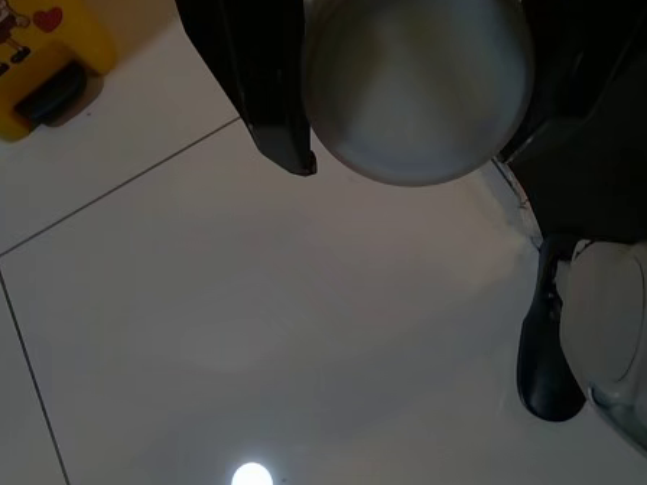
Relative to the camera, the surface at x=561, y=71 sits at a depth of 8.4 centimeters.
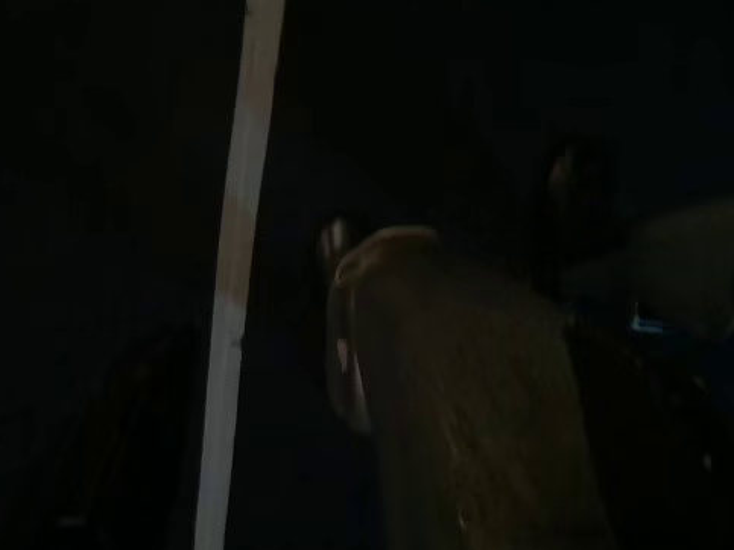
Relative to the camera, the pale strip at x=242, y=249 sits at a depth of 64.0 centimeters.
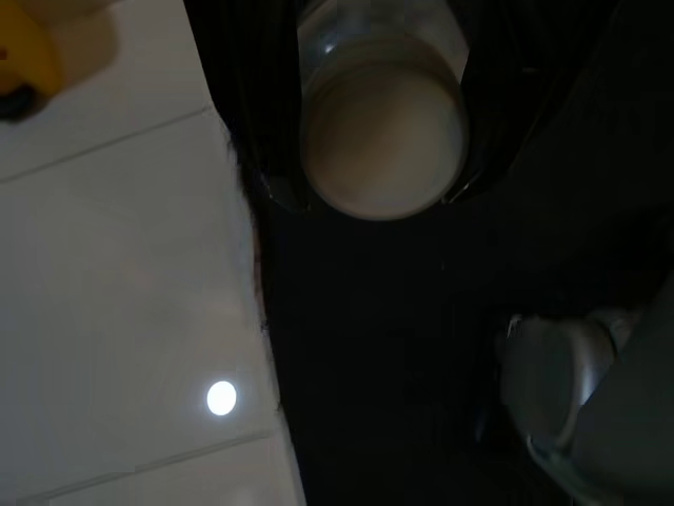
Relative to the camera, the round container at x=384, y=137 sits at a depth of 8.4 centimeters.
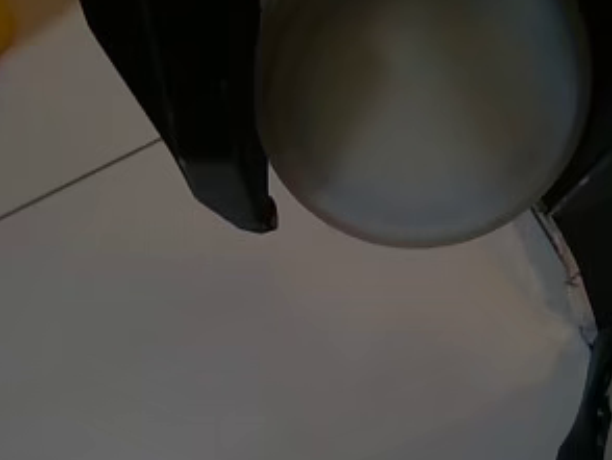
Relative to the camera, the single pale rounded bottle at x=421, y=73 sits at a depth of 8.5 centimeters.
